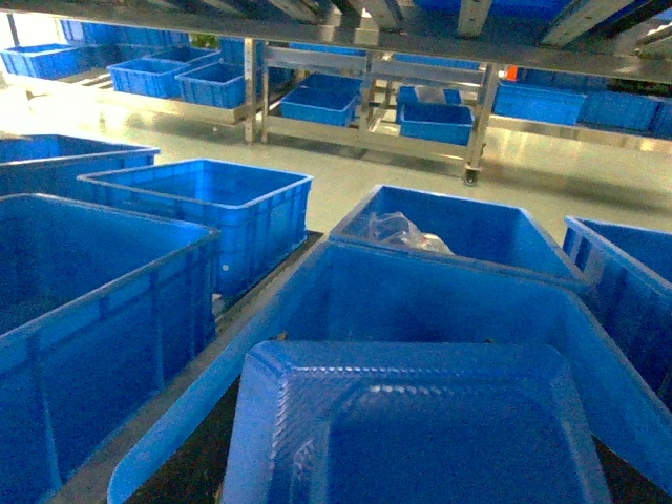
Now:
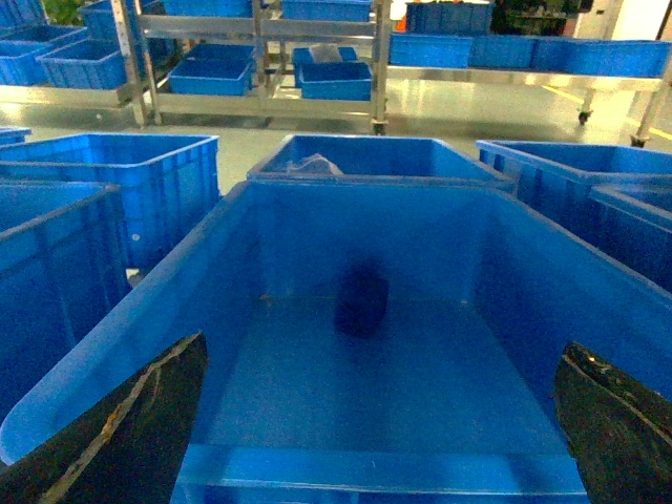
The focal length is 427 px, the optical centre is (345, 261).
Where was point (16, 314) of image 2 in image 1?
[123, 340]
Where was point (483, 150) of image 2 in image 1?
[571, 229]
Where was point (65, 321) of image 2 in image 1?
[157, 347]
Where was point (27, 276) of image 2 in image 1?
[137, 309]
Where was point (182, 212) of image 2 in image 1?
[268, 247]
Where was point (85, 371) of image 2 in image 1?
[170, 438]
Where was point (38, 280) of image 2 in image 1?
[144, 313]
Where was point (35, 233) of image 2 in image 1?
[149, 274]
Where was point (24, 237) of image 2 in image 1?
[141, 278]
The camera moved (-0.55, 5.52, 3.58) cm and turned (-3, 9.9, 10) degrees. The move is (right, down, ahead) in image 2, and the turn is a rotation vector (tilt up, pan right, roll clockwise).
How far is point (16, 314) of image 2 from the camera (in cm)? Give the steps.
In image 1: (123, 340)
Lens distortion: small
Without the rotation = (123, 340) rotated by (3, -9.9, -10) degrees = (40, 372)
Disparity in y = 372 - 314 = 58 px
Pixels from centre = 372 - 261 = 111 px
Depth = (focal length * move down - pixels from centre * move ahead) / disparity = (427 * 5.52 - 111 * 3.58) / 58 = (2357.04 - 397.38) / 58 = 1959.66 / 58 = 33.8 cm
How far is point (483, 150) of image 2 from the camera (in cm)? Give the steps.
In image 1: (571, 229)
Lens distortion: small
Without the rotation = (571, 229) rotated by (3, -9.9, -10) degrees = (475, 179)
Disparity in y = 179 - 150 = 29 px
Pixels from centre = 179 - 261 = -82 px
Depth = (focal length * move down - pixels from centre * move ahead) / disparity = (427 * 5.52 - (-82) * 3.58) / 29 = (2357.04 - (-293.56)) / 29 = 2650.6 / 29 = 91.4 cm
